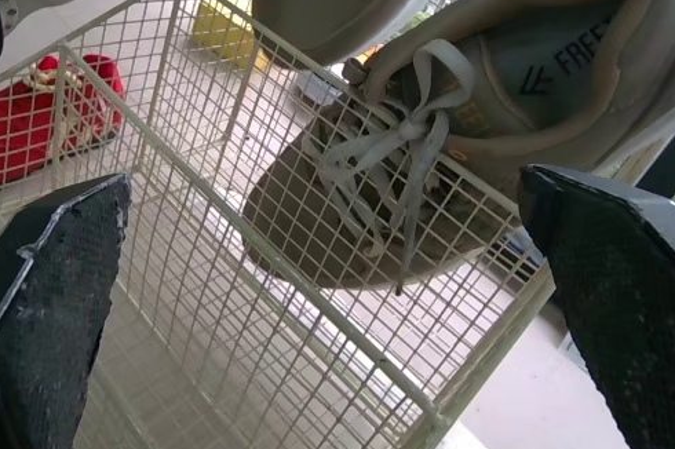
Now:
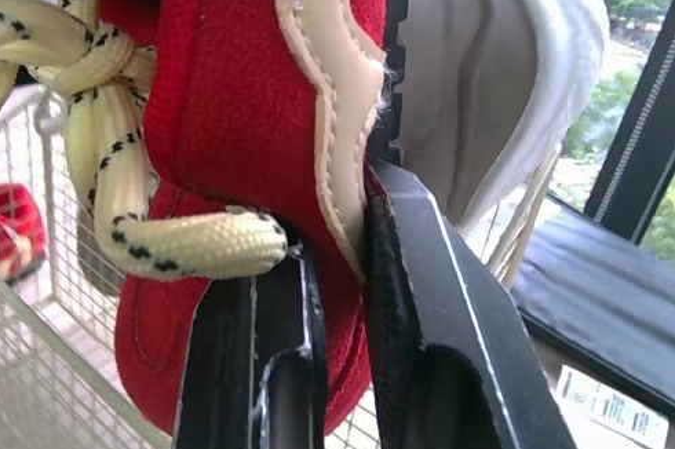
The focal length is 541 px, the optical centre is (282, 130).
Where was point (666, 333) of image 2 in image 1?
hidden
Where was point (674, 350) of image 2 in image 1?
out of view
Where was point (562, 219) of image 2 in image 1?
hidden
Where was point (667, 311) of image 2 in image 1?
out of view
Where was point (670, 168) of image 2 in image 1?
out of view
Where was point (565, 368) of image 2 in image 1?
hidden
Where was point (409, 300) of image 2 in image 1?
on the gripper
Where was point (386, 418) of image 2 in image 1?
on the gripper
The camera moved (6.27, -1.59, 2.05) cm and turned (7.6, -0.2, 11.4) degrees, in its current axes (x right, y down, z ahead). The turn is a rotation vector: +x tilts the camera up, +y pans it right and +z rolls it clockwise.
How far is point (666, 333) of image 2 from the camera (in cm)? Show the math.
In image 1: hidden, so can't triangulate
Depth by eye ≈ 40.2 cm
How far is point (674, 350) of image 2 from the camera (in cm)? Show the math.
In image 1: out of view, so can't triangulate
Depth by eye ≈ 39.0 cm
